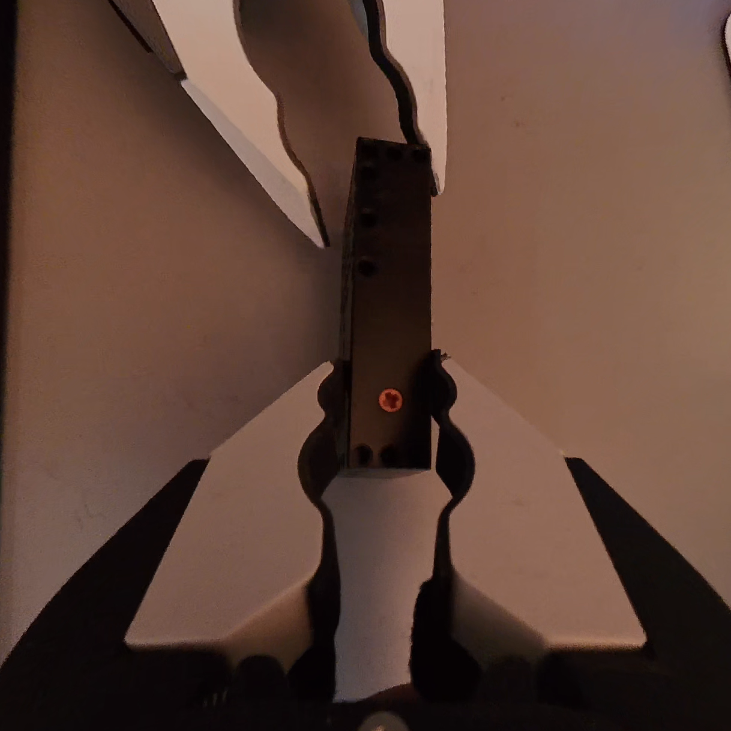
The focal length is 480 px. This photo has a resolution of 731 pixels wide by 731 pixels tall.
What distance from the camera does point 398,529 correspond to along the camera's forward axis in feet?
0.598

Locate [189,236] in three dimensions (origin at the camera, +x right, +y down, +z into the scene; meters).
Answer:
(-0.071, -0.050, 0.205)

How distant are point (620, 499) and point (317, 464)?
0.188ft

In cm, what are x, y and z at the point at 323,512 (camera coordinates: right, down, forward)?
(-0.7, 2.5, 8.0)

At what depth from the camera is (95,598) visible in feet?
0.218

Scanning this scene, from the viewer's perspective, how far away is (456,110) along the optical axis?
0.239 m

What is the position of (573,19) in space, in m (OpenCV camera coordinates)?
(0.109, -0.176, 0.264)

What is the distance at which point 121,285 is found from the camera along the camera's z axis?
19.6 centimetres

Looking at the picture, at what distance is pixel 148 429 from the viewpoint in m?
0.182

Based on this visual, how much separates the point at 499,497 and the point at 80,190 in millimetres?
204

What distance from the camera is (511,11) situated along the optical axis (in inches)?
10.22

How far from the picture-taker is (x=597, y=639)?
58 mm

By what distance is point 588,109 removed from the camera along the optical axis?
25.0cm

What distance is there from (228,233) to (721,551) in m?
0.250

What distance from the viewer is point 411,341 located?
145 millimetres
